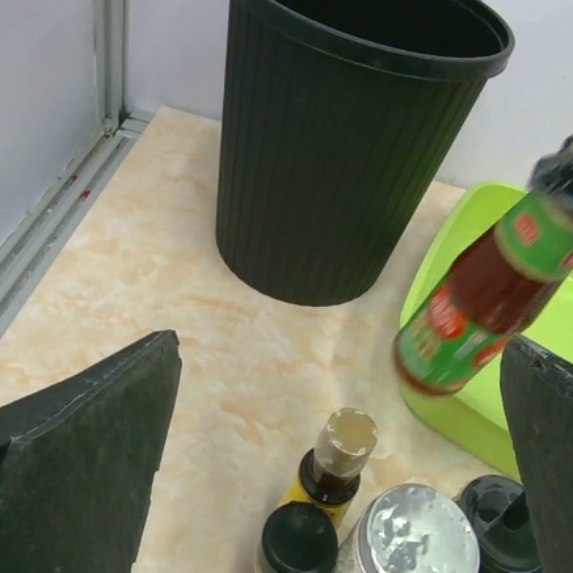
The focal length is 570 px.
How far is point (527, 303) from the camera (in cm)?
27.3
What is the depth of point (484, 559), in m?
0.309
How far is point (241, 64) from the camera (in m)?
0.428
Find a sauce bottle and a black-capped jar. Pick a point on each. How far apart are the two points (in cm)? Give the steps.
Sauce bottle: pixel (484, 295), depth ≈ 28.0 cm
Black-capped jar: pixel (298, 538), depth ≈ 29.4 cm
Gap in the image plane ≈ 15.7 cm
Depth gap = 29.4 − 28.0 = 1.4 cm
Total distance = √(gap in the image plane² + depth gap²) = √(15.7² + 1.4²) = 15.8 cm
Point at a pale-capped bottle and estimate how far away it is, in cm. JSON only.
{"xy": [344, 441], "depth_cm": 28.9}
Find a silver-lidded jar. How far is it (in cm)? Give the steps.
Position in the image: (414, 538)
Opposite edges: (349, 536), (475, 536)
Apparent size = 475 − 349 = 126 px
Physical size ≈ 6.1 cm
Depth = focal length × physical size / apparent size = 570 × 6.1 / 126 = 27.6 cm
